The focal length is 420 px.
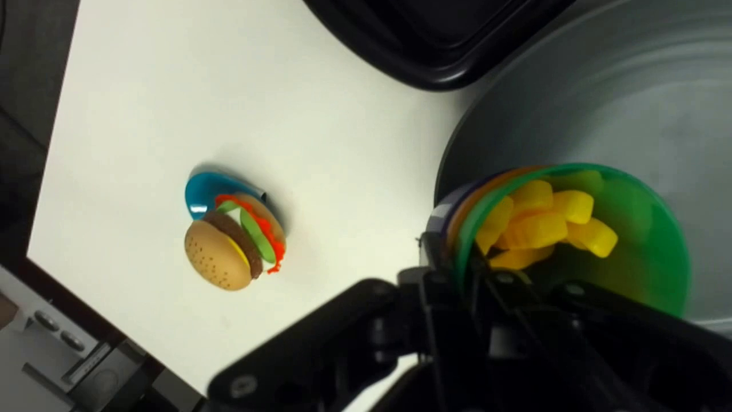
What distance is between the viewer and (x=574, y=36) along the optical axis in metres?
0.19

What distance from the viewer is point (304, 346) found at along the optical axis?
0.10m

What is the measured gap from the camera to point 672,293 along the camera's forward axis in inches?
6.82

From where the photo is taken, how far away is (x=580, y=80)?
0.21 metres

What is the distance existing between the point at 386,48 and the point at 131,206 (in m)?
0.36

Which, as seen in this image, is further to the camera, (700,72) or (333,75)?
(333,75)

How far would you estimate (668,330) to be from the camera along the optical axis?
0.335 feet

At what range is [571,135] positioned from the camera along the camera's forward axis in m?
0.23

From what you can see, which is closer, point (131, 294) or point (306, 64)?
point (306, 64)

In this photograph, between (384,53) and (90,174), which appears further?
(90,174)

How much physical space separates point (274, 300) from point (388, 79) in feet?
0.96

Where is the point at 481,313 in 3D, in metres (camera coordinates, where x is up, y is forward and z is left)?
(-0.033, 0.131, -0.036)

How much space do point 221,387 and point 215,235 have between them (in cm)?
25.6

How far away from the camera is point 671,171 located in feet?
0.74

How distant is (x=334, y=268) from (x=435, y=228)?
0.724 ft

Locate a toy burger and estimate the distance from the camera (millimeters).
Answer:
(234,241), 327 millimeters

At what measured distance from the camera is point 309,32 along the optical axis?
26.5 centimetres

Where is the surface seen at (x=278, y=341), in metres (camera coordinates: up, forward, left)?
(-0.032, 0.099, 0.021)
